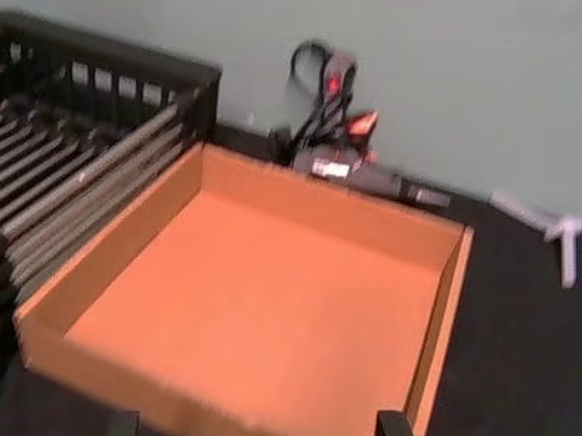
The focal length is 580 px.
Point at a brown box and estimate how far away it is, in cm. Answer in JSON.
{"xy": [259, 305], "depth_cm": 36.0}
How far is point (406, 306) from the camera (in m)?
0.371
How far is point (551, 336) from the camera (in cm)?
36.0
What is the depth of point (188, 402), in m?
0.264
